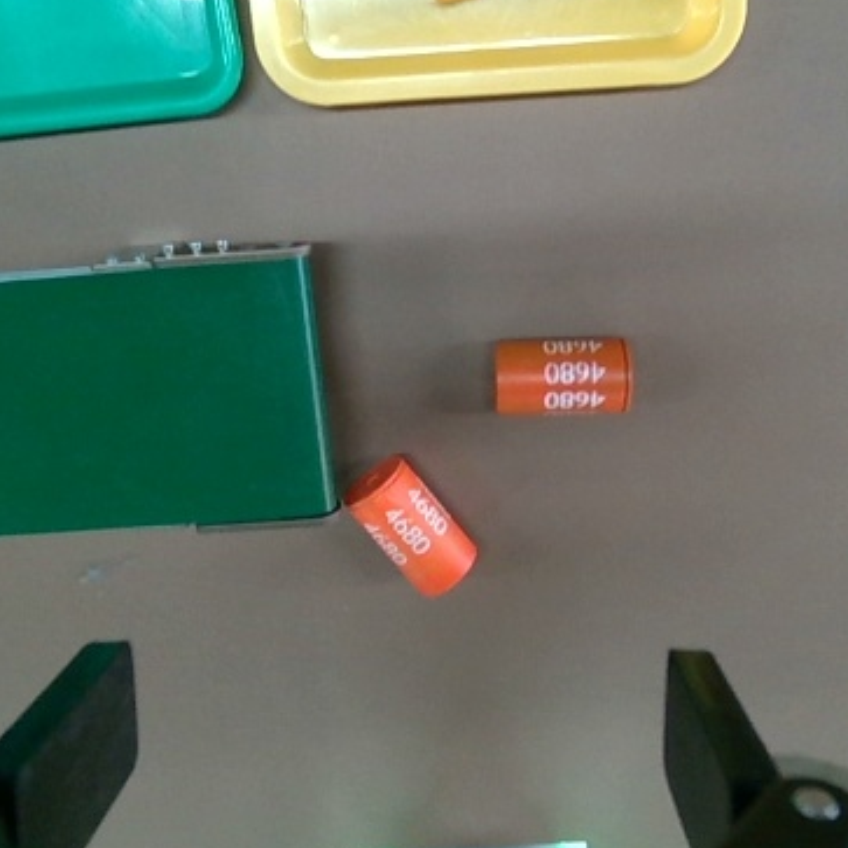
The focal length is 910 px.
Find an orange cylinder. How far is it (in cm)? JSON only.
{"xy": [393, 503], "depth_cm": 54.9}
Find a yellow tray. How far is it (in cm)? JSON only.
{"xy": [351, 24], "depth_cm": 50.9}
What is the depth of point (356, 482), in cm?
58.8
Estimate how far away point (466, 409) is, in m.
0.576
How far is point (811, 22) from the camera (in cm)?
51.1
